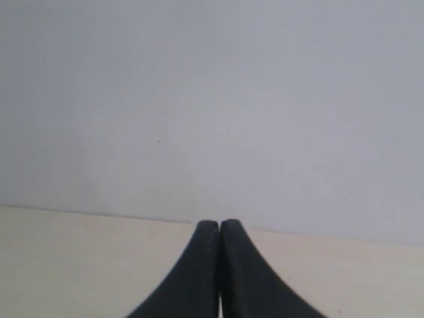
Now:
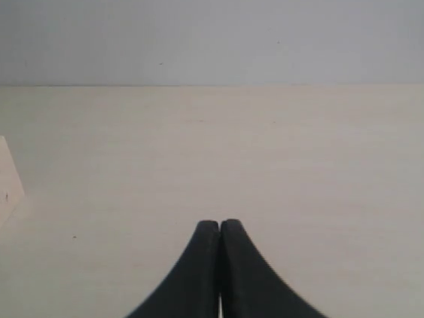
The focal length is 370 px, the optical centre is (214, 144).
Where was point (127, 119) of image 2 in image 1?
hidden
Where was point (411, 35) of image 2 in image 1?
out of view
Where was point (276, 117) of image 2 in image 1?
[347, 305]
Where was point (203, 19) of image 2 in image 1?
[270, 177]
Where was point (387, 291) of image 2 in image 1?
out of view
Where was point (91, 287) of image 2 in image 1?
out of view
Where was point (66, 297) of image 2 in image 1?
out of view
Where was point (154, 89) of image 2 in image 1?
hidden
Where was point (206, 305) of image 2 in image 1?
on the gripper
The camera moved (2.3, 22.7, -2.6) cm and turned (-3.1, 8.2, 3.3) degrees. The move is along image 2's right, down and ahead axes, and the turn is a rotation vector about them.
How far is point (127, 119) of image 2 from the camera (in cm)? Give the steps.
In image 1: hidden, so can't triangulate
Estimated depth ≈ 58.7 cm
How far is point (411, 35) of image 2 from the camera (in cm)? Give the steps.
In image 1: out of view, so can't triangulate
Estimated depth ≈ 63.4 cm
